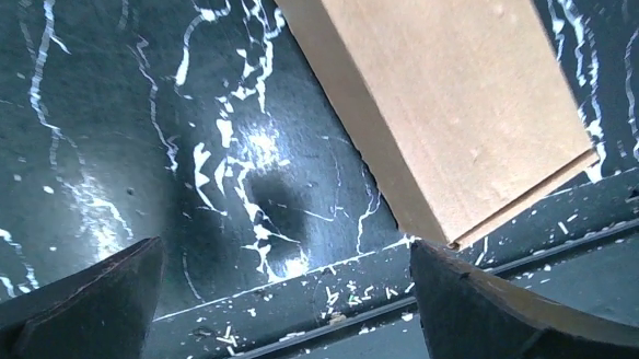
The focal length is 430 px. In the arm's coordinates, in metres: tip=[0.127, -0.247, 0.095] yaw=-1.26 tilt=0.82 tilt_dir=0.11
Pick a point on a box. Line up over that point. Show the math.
Box: pixel (416, 26)
Where the gripper would land: (254, 219)
Error right in the image ≈ 0.065 m
Error up in the image ≈ 0.091 m
Image right, in the arm's axes = (cos(yaw), sin(yaw)) = (cos(-1.26), sin(-1.26)) = (0.306, -0.952)
Image up, in the arm's axes = (-sin(yaw), cos(yaw)) = (0.952, 0.306)
Move = error right × image right + error up × image up = 0.065 × (0.306, -0.952) + 0.091 × (0.952, 0.306) = (0.107, -0.034) m
Goal = tip + move = (0.127, -0.247) + (0.107, -0.034) = (0.234, -0.281) m
Length of the move = √(0.107² + (-0.034)²) = 0.112 m
Lined up already (within 0.02 m)? 0.112 ≥ 0.02, so no
